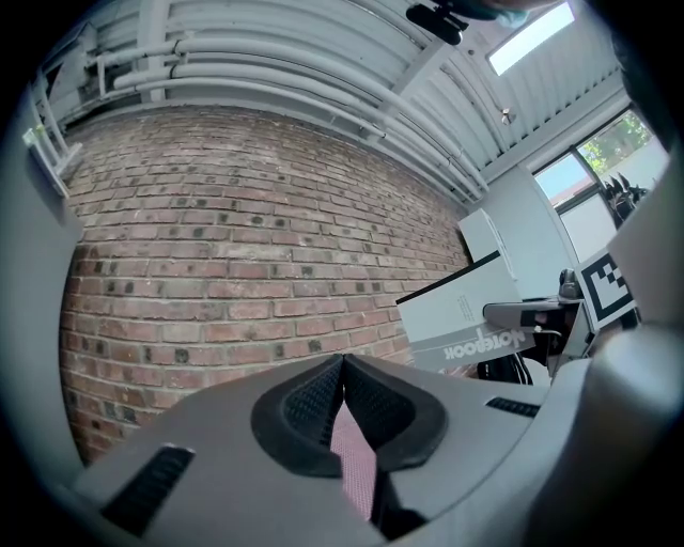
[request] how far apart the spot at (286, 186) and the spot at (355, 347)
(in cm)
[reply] 67.7
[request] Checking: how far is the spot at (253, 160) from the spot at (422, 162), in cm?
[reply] 151.4
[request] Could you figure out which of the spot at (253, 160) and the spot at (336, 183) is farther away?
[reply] spot at (336, 183)
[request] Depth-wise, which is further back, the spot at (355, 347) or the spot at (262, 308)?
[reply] spot at (355, 347)
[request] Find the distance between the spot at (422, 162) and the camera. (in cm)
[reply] 129.7
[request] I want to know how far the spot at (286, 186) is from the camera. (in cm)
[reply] 60.2
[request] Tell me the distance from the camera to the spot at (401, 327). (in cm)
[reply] 62.9
